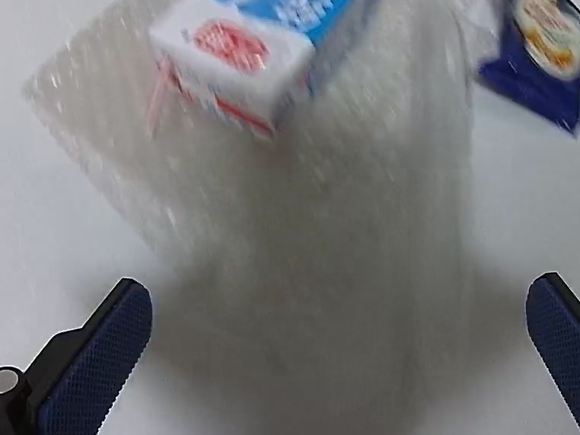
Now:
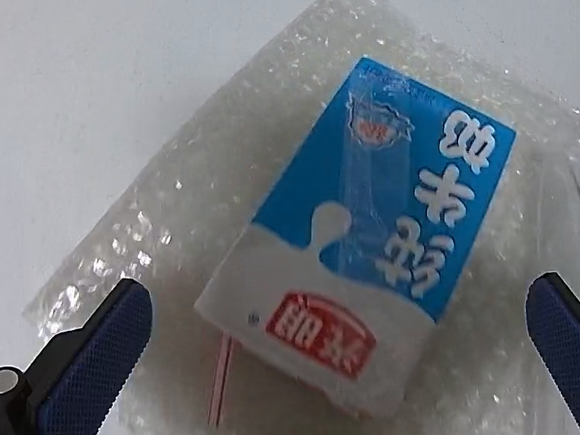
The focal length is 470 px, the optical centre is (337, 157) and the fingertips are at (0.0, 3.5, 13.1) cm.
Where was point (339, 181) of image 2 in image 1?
out of view
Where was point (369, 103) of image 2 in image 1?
out of view
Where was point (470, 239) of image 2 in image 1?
[346, 3]
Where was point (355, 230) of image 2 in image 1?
out of view
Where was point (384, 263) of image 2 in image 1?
[278, 8]
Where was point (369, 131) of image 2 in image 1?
out of view
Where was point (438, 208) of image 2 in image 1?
out of view
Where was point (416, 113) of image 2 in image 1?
out of view
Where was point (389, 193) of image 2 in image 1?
out of view
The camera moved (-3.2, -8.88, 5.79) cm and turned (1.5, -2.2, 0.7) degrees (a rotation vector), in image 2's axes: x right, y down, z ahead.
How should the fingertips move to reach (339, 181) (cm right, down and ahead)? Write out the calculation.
In image 1: out of view, so can't triangulate
Depth ~ 14.7 cm
Right of the camera = (x - centre x) * depth / focal length = (339 - 337) * 14.7 / 470 = 0.1 cm
Down from the camera = (y - centre y) * depth / focal length = (181 - 157) * 14.7 / 470 = 0.8 cm
From the fingertips = (right, down, depth) - fingertips = (0.1, 0.8, 14.7) - (0.0, 3.5, 13.1) = (0.1, -2.7, 1.6) cm
Is that point where the fingertips would close? no
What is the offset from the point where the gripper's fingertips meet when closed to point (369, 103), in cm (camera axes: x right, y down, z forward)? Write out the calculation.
In image 1: out of view, so can't triangulate
Depth ~ 16.2 cm
Right of the camera = (x - centre x) * depth / focal length = (369 - 337) * 16.2 / 470 = 1.1 cm
Down from the camera = (y - centre y) * depth / focal length = (103 - 157) * 16.2 / 470 = -1.9 cm
From the fingertips = (right, down, depth) - fingertips = (1.1, -1.9, 16.2) - (0.0, 3.5, 13.1) = (1.1, -5.4, 3.1) cm
Is that point where the fingertips would close? no
